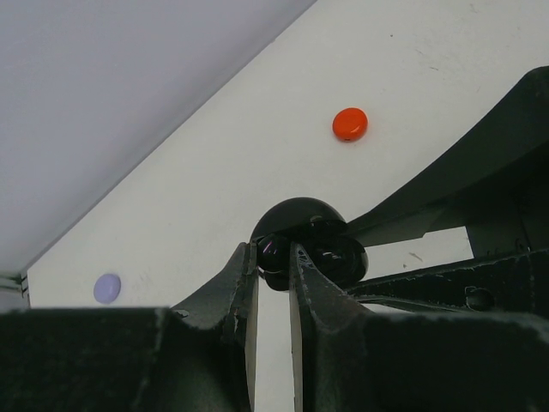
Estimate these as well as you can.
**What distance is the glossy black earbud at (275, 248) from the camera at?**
Approximately 14.5 centimetres.

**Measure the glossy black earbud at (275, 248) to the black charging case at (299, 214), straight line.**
My estimate is 1.9 centimetres.

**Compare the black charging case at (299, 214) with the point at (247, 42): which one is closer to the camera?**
It looks like the black charging case at (299, 214) is nearer.

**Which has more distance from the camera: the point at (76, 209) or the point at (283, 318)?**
The point at (76, 209) is further.

